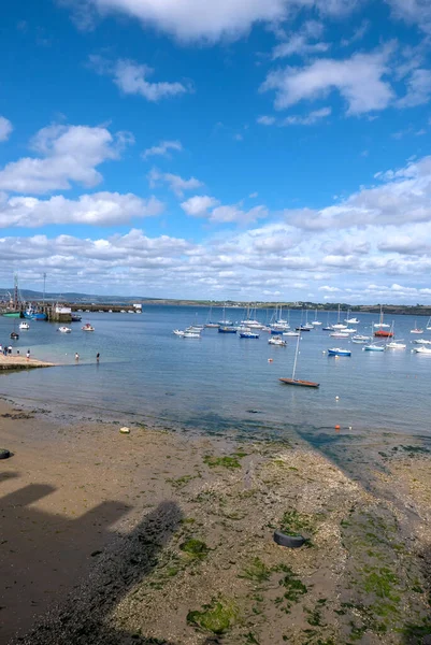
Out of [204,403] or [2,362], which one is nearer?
[204,403]

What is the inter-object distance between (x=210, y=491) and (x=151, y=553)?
5.05m

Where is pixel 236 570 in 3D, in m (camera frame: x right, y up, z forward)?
(0.61, -7.04, 12.59)

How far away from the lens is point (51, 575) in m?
11.8

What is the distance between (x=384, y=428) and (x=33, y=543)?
24.7 m

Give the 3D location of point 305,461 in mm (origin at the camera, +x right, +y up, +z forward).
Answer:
(4585, -7069, 22500)

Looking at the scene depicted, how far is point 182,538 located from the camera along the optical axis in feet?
46.5

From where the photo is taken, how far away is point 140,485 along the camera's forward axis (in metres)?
18.3

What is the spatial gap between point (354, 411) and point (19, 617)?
30291 millimetres

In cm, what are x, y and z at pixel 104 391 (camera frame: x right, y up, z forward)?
(-972, -609, 3891)

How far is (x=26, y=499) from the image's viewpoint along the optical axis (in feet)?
53.1

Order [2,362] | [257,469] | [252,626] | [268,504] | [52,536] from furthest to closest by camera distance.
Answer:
[2,362], [257,469], [268,504], [52,536], [252,626]

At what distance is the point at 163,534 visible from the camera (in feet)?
47.0

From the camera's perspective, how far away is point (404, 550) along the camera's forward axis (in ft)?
47.1

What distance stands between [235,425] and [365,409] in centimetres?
1356

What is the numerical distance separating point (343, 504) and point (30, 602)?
11697mm

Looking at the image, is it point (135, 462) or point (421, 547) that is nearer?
point (421, 547)

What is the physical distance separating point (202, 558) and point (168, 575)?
134cm

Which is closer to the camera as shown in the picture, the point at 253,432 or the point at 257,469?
the point at 257,469

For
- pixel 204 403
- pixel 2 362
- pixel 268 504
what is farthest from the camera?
pixel 2 362

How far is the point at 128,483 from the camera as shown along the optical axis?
18391mm

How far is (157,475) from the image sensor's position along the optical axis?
19531 mm

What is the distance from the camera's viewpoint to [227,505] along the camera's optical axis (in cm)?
1669
